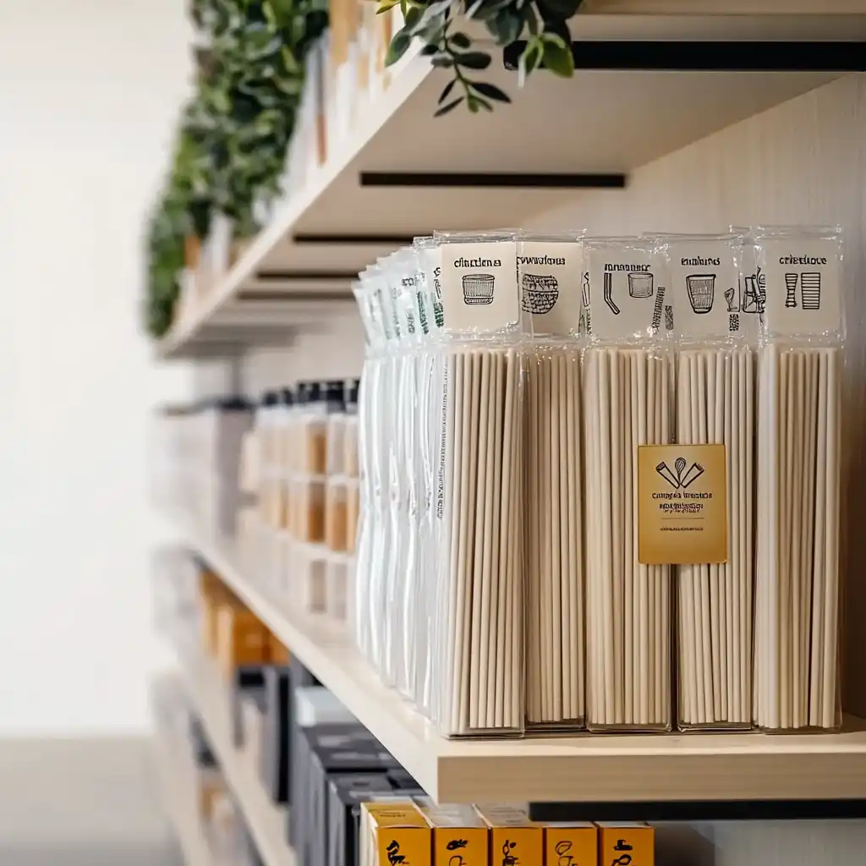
How long is the packaged straw bundle seen at (799, 480) at its longest point?
1) 2 in 2) 10 in 3) 5 in 4) 21 in
Answer: 2) 10 in
How much does the bundle of bamboo straws seen at (483, 544) measure along its longest side?
1) 4 in 2) 2 in 3) 8 in
Answer: 3) 8 in
Can you tell me whether the bundle of bamboo straws seen at (483, 544) or the black box seen at (276, 734) is closer to the camera?
1) the black box 2) the bundle of bamboo straws
Answer: 2) the bundle of bamboo straws
How long is the black box seen at (276, 734)?
1) 5 in 2) 3 in 3) 2 in
Answer: 1) 5 in
